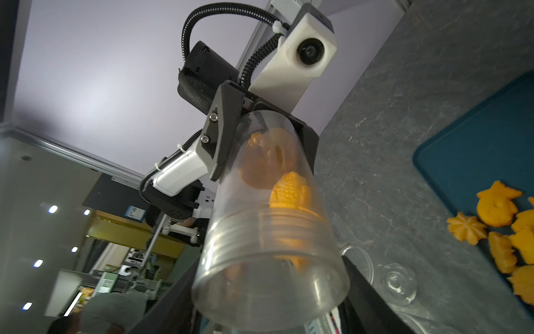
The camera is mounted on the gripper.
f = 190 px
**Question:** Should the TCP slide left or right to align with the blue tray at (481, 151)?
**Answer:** Right.

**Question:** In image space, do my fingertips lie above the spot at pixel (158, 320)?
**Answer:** Yes.

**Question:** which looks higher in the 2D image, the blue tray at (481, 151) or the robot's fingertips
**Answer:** The blue tray at (481, 151).

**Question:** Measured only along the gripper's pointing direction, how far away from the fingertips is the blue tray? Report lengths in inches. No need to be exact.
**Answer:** 9 in.

